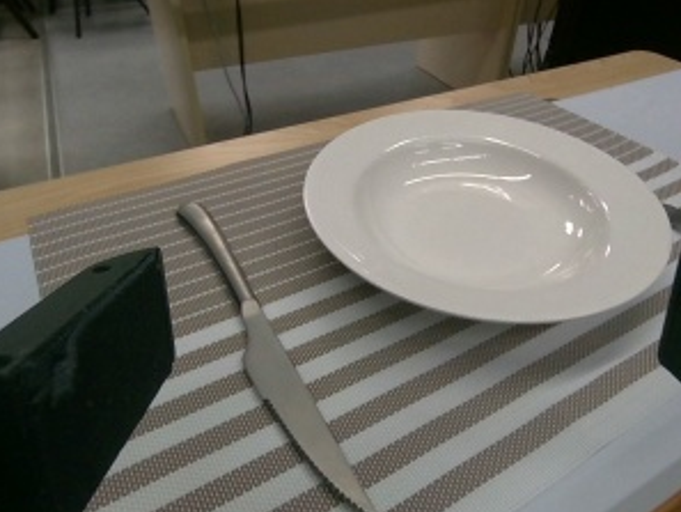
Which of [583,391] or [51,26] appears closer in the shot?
[583,391]

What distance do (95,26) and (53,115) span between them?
3.814ft

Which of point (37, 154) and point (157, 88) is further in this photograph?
point (157, 88)

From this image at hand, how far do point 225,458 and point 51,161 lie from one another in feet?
6.19

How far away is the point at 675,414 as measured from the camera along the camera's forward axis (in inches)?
8.74

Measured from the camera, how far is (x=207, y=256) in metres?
0.31

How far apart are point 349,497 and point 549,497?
8.0cm

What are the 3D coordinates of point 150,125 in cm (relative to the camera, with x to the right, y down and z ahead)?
(-74.6, -51.4, 198.9)

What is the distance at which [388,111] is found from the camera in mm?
499

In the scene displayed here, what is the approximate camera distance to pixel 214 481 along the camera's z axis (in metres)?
0.20

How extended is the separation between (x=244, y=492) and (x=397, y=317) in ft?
0.38

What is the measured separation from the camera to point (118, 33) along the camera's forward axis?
2.81 meters

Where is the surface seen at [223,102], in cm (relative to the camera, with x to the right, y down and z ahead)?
(-50.7, -67.0, 219.4)

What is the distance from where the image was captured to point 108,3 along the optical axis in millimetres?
3248

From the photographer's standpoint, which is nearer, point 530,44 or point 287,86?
point 530,44

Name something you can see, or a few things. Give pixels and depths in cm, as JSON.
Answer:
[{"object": "knife", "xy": [271, 361], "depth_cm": 24.2}, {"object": "striped placemat", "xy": [471, 405], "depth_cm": 22.7}, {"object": "white plate", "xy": [484, 212], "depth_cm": 33.0}]

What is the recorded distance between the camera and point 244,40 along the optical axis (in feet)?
4.71

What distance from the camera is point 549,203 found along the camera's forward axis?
1.085ft
